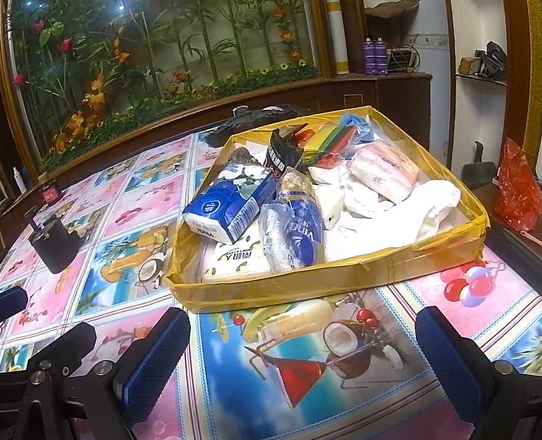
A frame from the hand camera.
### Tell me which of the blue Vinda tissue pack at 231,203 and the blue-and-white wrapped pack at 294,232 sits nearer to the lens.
blue-and-white wrapped pack

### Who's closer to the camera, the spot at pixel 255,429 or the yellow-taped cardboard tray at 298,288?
spot at pixel 255,429

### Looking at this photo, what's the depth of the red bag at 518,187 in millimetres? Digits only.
654

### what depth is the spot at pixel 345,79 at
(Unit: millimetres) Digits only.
1315

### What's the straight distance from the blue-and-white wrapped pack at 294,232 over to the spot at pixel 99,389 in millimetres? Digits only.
149

